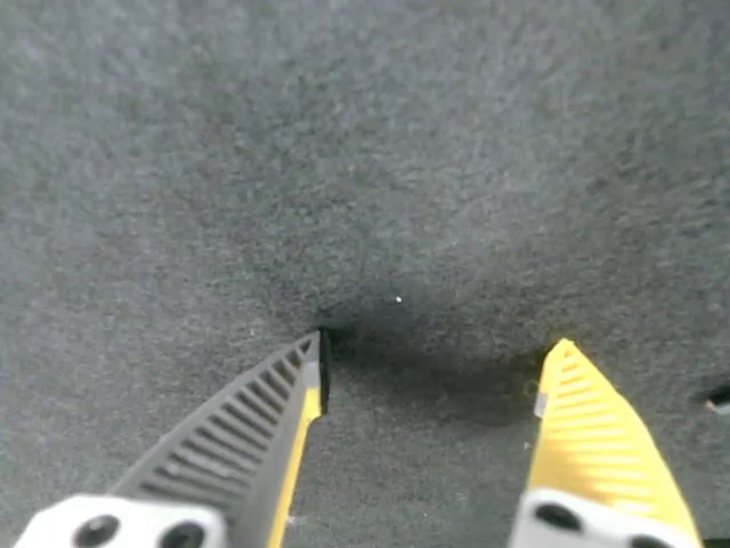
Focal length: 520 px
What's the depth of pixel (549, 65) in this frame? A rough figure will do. around 14 centimetres
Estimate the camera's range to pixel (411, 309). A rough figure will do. around 19 centimetres
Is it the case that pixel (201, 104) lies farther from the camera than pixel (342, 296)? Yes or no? no
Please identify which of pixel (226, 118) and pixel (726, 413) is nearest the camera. pixel (226, 118)
